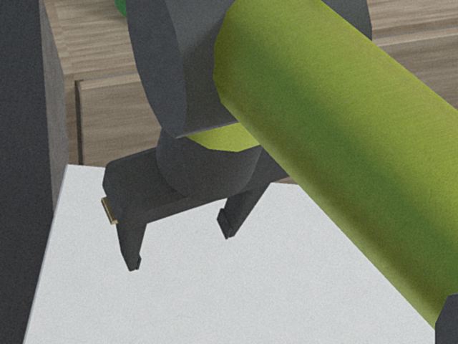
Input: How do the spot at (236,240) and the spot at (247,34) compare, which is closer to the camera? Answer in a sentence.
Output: Looking at the spot at (236,240) and the spot at (247,34), what sits nearer the lens is the spot at (247,34).
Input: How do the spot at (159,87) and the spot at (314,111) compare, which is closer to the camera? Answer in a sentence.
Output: Looking at the spot at (159,87) and the spot at (314,111), what sits nearer the lens is the spot at (314,111).
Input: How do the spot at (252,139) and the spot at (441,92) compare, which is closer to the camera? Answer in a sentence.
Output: Looking at the spot at (252,139) and the spot at (441,92), what sits nearer the lens is the spot at (252,139).
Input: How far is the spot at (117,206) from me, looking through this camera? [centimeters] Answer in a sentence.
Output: The z-distance from the camera to the spot at (117,206) is 97.1 cm.
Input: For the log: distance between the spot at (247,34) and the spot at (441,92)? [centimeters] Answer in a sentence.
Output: Measured in 3D, the distance from the spot at (247,34) to the spot at (441,92) is 105.4 cm.
